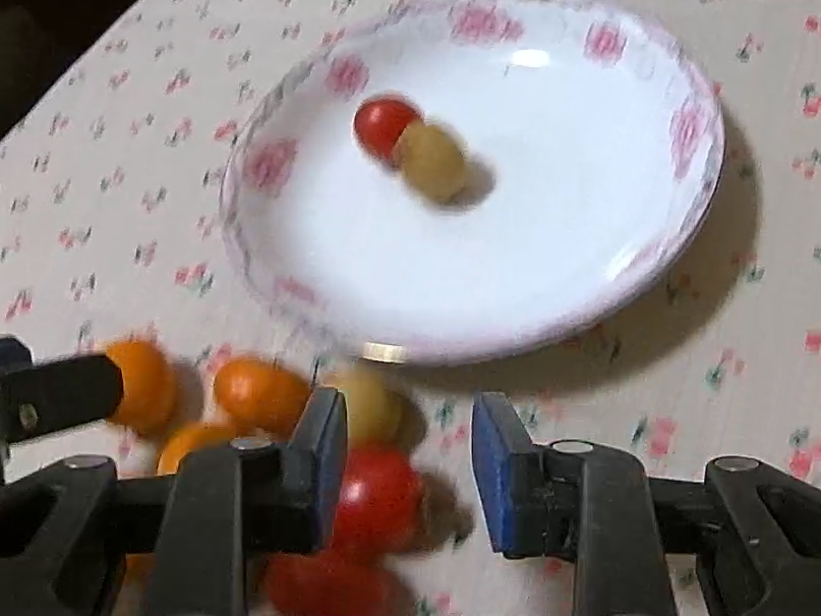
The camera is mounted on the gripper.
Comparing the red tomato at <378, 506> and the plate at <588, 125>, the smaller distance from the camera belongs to the red tomato.
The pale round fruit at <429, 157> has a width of 3 centimeters.
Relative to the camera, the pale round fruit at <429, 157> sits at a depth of 28 centimeters.
